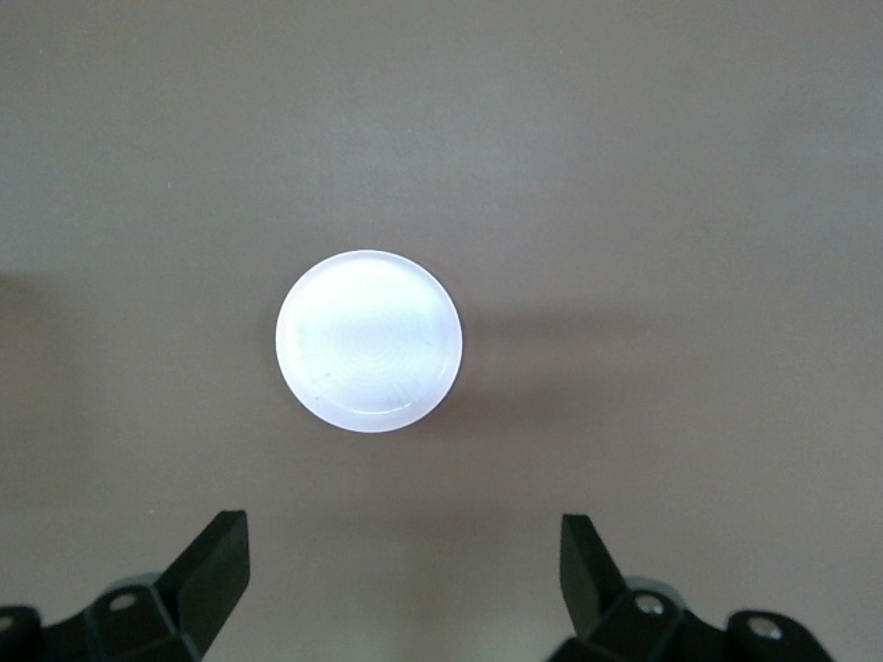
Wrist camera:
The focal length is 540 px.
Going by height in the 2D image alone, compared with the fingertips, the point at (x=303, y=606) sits lower.
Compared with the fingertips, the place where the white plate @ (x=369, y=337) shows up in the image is higher.
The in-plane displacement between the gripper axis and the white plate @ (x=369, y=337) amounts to 2.5 inches to the left and 0.4 inches up.
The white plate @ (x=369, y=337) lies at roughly 21.5 inches from the camera.
